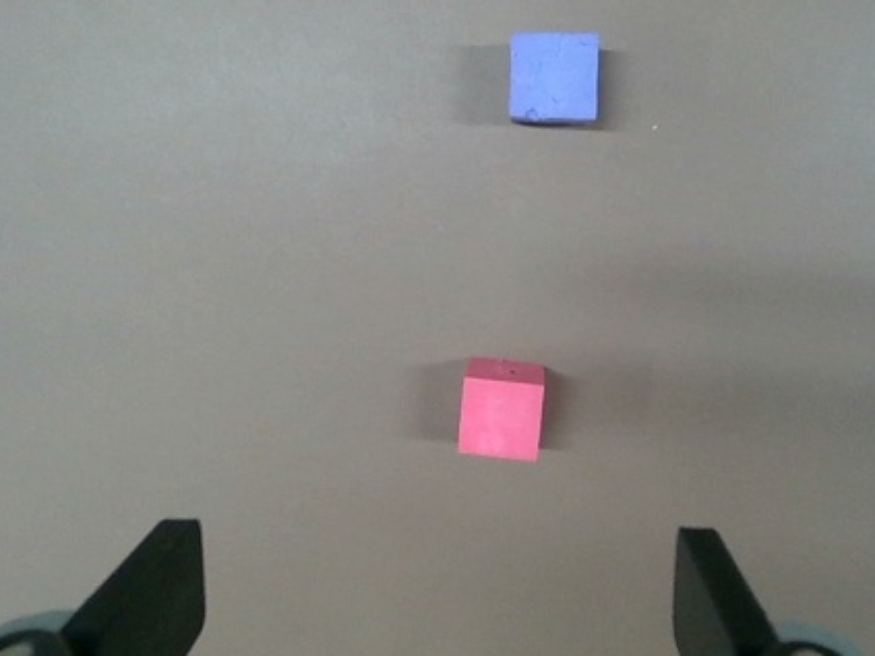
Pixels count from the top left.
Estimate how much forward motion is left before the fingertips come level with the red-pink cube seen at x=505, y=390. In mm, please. Approx. 425 mm.
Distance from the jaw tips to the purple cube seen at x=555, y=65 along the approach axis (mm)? Approx. 409 mm.
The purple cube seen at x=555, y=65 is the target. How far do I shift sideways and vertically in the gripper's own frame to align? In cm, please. 5.5 cm right, 16.9 cm up.
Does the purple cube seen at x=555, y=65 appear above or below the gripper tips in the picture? Above.
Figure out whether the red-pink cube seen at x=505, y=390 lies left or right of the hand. Right.
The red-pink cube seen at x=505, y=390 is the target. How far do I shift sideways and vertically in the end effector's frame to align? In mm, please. 21 mm right, 64 mm down.
